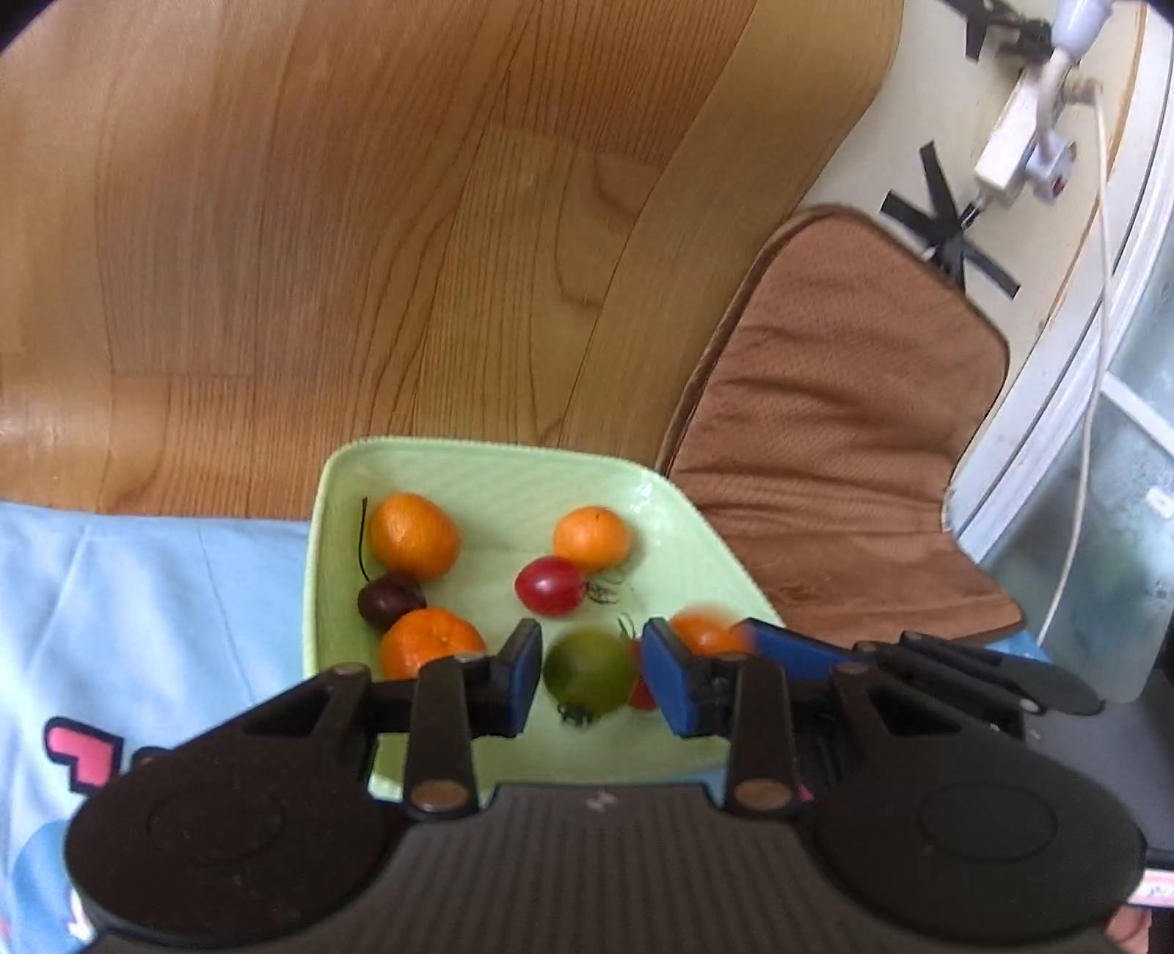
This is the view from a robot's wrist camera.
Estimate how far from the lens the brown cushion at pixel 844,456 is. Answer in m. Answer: From the viewpoint of this photo, the brown cushion at pixel 844,456 is 0.404 meters away.
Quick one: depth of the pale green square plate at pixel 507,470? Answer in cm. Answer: In this image, the depth of the pale green square plate at pixel 507,470 is roughly 26.2 centimeters.
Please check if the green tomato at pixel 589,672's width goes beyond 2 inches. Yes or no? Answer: No.
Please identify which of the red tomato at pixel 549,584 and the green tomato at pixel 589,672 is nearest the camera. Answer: From the camera's viewpoint, the closer of the red tomato at pixel 549,584 and the green tomato at pixel 589,672 is the green tomato.
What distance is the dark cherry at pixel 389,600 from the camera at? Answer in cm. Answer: The dark cherry at pixel 389,600 has a depth from the camera of 19.6 centimeters.
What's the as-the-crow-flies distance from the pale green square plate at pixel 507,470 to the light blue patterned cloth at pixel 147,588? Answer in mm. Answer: In the real scene, the pale green square plate at pixel 507,470 and the light blue patterned cloth at pixel 147,588 are separated by 181 millimeters, point to point.
